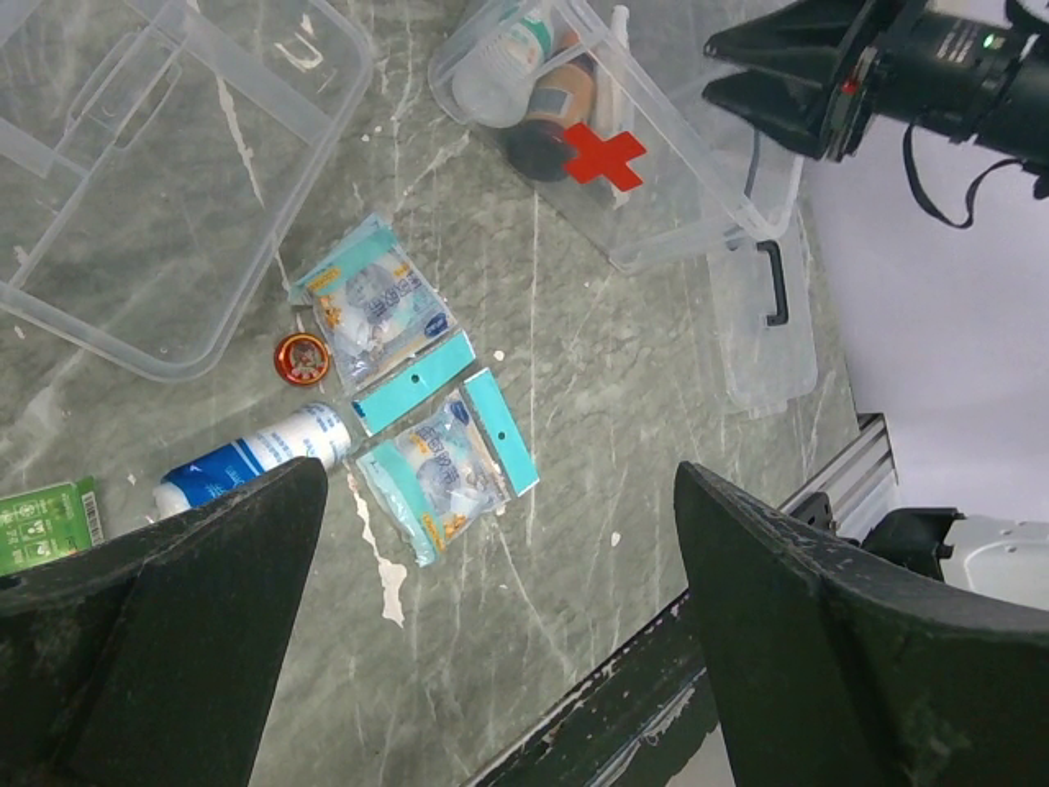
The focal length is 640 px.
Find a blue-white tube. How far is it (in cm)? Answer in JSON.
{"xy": [248, 461], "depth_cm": 27.1}
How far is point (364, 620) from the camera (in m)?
0.330
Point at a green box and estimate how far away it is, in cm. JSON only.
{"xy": [41, 522], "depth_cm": 23.0}
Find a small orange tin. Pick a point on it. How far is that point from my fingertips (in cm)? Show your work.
Where the fingertips would meet: at (528, 478), depth ≈ 14.9 cm
Small orange tin: at (304, 354), depth ≈ 31.3 cm
Ahead = object depth − fingertip depth = 31.3 − 14.9 = 16.4 cm
Right of the fingertips ≈ -10.8 cm
Down from the fingertips ≈ -4.0 cm
Straight-line distance = √(ahead² + right² + down²) = √(16.4² + (-10.8)² + (-4.0)²) = 20.0 cm
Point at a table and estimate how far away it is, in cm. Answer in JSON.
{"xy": [494, 641], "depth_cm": 38.1}
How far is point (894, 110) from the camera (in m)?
0.366
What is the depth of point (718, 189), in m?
0.364
